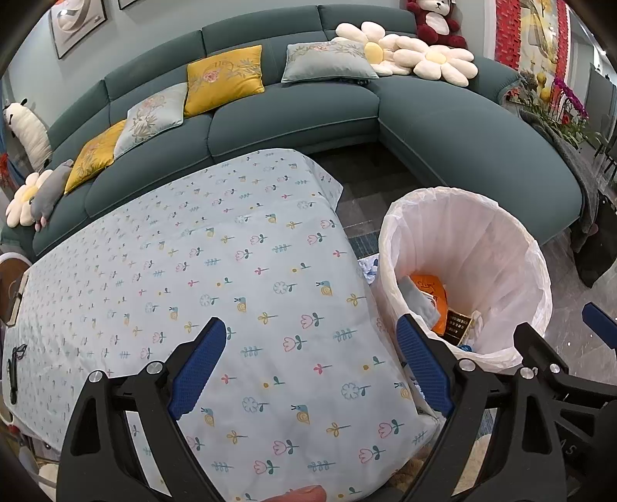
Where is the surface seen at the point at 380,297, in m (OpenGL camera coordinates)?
(0.081, -0.054, -0.262)

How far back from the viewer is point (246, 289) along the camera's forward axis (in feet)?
0.882

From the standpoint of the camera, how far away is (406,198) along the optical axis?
0.287m

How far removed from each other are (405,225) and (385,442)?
0.866 ft

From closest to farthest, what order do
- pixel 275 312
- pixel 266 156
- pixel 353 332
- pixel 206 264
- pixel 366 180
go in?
1. pixel 353 332
2. pixel 275 312
3. pixel 206 264
4. pixel 266 156
5. pixel 366 180

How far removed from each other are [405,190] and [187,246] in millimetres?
930

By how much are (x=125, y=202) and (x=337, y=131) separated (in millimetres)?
923

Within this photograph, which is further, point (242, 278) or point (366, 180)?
point (366, 180)

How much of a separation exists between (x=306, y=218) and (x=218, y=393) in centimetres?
24.4

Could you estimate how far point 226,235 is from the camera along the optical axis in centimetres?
32.7

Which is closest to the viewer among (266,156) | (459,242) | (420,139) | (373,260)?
(459,242)

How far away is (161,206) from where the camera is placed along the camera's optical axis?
0.410 metres

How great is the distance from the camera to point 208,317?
252mm

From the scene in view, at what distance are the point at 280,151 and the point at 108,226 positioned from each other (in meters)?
0.442

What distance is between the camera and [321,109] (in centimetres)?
77.9

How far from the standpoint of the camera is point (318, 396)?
18.9 centimetres

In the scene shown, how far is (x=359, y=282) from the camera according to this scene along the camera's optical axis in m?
0.257

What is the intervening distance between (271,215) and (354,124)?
70.2 centimetres

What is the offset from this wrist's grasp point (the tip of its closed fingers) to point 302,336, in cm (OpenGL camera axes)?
(-0.7, -5.1, -9.7)

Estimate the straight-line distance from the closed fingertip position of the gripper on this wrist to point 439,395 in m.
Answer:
0.083

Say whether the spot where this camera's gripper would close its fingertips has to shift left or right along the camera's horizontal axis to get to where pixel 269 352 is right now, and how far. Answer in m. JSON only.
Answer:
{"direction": "left", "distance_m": 0.040}

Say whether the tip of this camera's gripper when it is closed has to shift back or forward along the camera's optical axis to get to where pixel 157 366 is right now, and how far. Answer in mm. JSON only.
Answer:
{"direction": "back", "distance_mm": 64}

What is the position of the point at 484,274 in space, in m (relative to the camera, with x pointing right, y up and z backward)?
(0.300, -0.040, -0.324)

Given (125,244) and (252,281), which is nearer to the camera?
(252,281)

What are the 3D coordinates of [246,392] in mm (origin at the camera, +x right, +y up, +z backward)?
(-62, -138, -197)

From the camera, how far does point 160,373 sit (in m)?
0.064

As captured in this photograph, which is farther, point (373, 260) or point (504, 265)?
point (373, 260)
